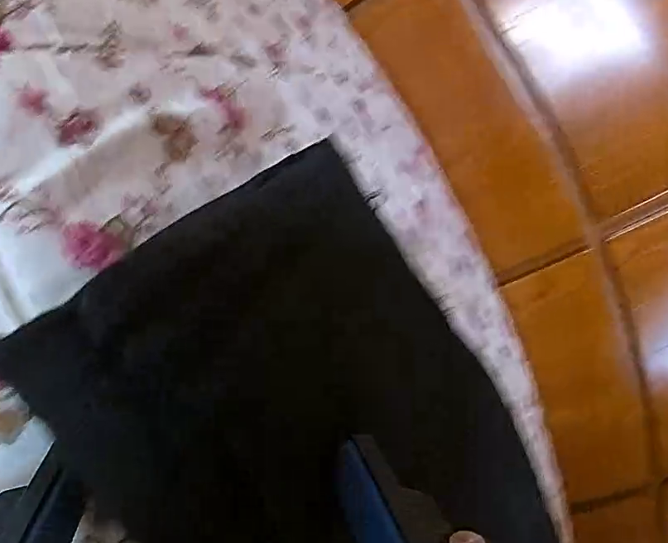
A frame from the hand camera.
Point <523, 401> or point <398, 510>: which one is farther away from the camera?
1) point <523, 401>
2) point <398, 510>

1) point <523, 401>

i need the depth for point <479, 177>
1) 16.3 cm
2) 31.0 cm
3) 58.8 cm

3) 58.8 cm

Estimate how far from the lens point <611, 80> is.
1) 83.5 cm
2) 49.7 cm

2) 49.7 cm

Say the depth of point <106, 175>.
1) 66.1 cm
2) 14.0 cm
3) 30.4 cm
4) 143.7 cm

2) 14.0 cm

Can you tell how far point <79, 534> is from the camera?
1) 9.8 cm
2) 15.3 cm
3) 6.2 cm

1) 9.8 cm

